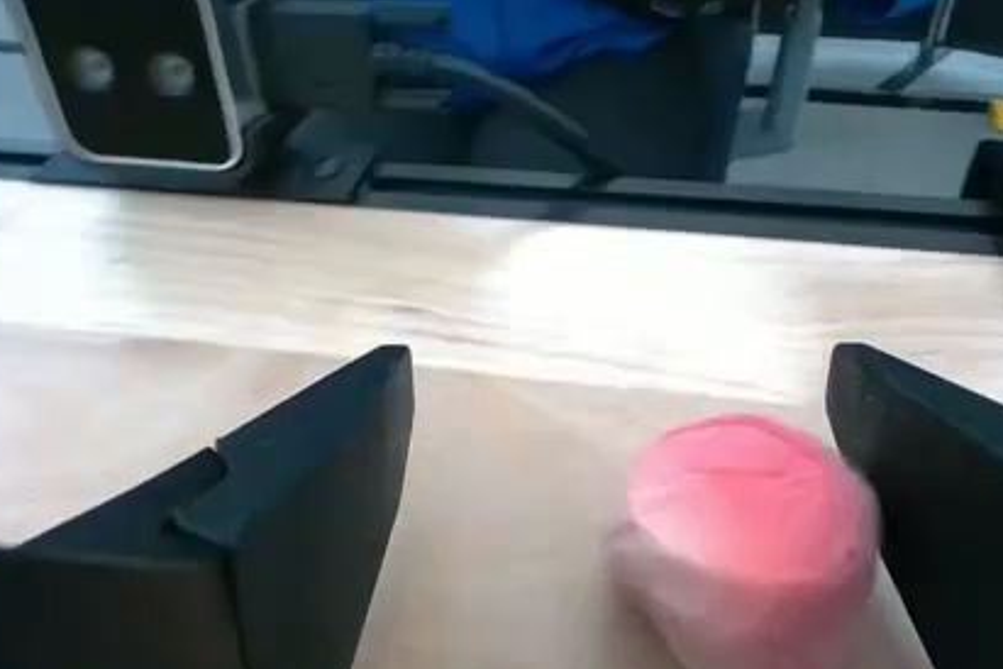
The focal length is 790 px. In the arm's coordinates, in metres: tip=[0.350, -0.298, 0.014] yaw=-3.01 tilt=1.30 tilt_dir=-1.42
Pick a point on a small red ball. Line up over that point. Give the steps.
Small red ball: pixel (747, 521)
Spot straight below the gripper: (629, 460)
Error right in the picture ≈ 0.011 m
Error up in the picture ≈ -0.026 m
Picture right, in the arm's axes = (cos(yaw), sin(yaw)) = (cos(-3.01), sin(-3.01)) = (-0.991, -0.131)
Picture up, in the arm's axes = (-sin(yaw), cos(yaw)) = (0.131, -0.991)
Move = error right · picture right + error up · picture up = 0.011 · (-0.991, -0.131) + (-0.026) · (0.131, -0.991) = (-0.014, 0.024) m
Target = tip + move = (0.350, -0.298) + (-0.014, 0.024) = (0.336, -0.274) m
Distance to move = √((-0.014)² + 0.024²) = 0.028 m
Lined up already (within 0.02 m)? 0.028 ≥ 0.02, so no
